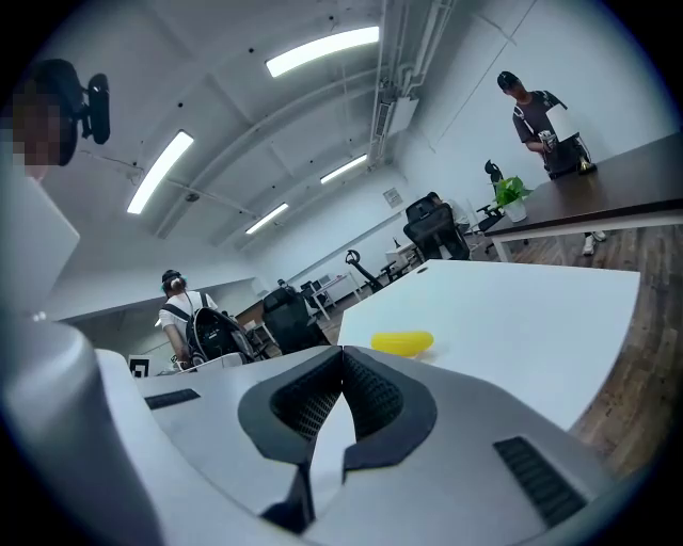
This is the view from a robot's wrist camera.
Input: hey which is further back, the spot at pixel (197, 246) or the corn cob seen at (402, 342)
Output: the spot at pixel (197, 246)
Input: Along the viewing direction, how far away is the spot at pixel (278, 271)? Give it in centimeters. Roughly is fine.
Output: 509 centimeters
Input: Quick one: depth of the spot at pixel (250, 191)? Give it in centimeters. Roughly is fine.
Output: 318 centimeters
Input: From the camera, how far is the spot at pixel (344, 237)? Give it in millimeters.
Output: 4827 millimeters
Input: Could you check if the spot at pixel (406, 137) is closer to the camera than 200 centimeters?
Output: no
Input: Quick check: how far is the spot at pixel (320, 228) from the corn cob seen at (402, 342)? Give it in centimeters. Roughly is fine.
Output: 482 centimeters
